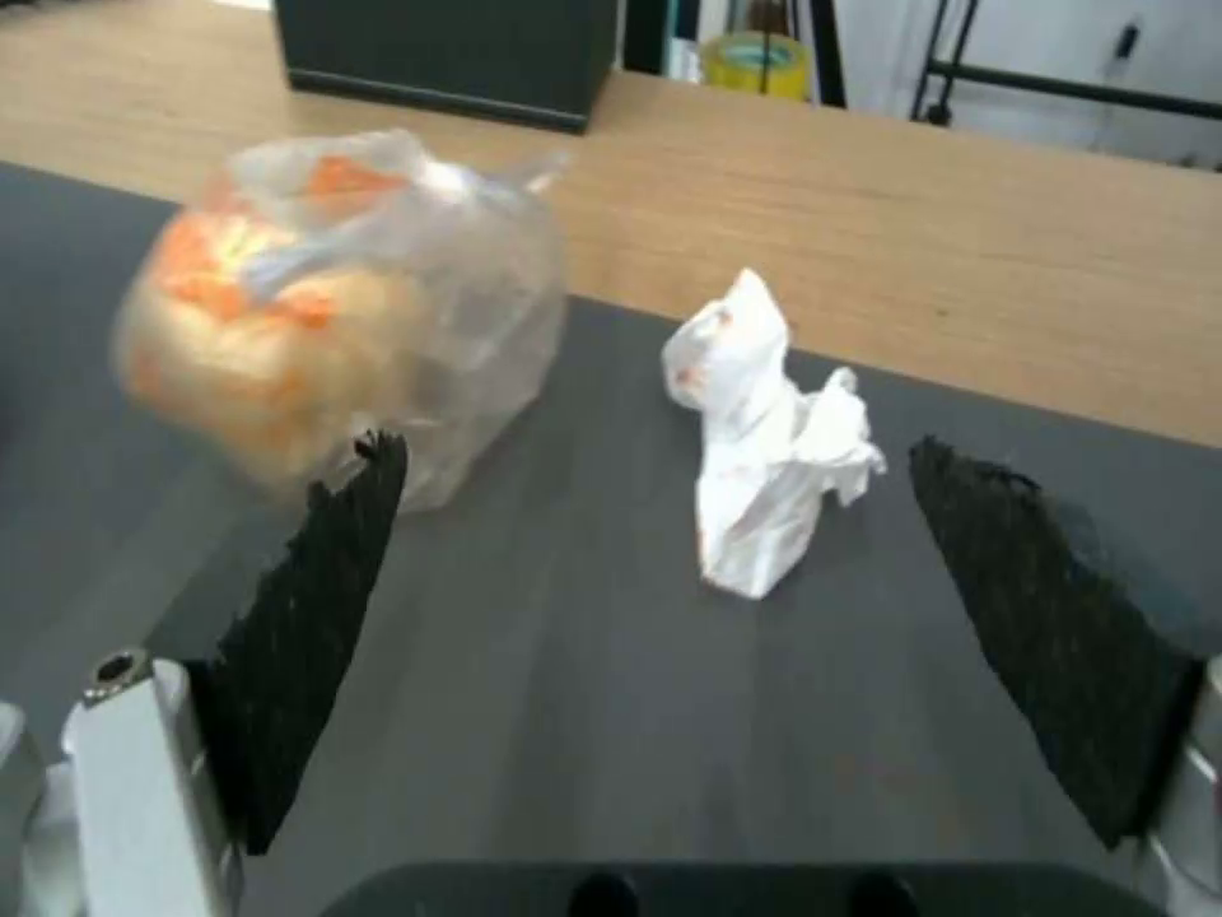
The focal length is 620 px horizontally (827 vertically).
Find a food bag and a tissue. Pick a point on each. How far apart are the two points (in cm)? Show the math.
Food bag: at (344, 320), depth: about 15.3 cm
Tissue: at (770, 447), depth: about 18.5 cm
Gap across the image: about 11.6 cm
Depth gap = 18.5 - 15.3 = 3.2 cm
Total distance = sqrt(gap across the image^2 + depth gap^2) = sqrt(11.6^2 + 3.2^2) = 12.0 cm
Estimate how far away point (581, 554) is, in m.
0.190
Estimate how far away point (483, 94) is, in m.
0.390
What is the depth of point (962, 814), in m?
0.153
